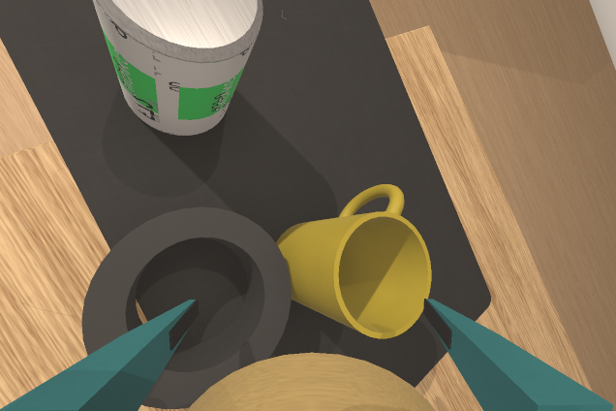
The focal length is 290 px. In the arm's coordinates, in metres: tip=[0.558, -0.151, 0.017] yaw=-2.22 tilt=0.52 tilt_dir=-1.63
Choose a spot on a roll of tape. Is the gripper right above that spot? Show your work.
Roll of tape: at (212, 353)
Spot straight below the gripper: (274, 288)
Error right in the picture ≈ -0.034 m
Error up in the picture ≈ -0.041 m
Picture right, in the arm's axes = (cos(yaw), sin(yaw)) = (cos(-2.22), sin(-2.22)) = (-0.605, -0.797)
Picture up, in the arm's axes = (-sin(yaw), cos(yaw)) = (0.797, -0.605)
Move = error right * picture right + error up * picture up = -0.034 * (-0.605, -0.797) + (-0.041) * (0.797, -0.605) = (-0.012, 0.052) m
New position = tip + move = (0.558, -0.151) + (-0.012, 0.052) = (0.546, -0.099) m
Distance to move = sqrt((-0.012)^2 + 0.052^2) = 0.053 m
Lined up (within 0.02 m)? 0.053 >= 0.02, so no
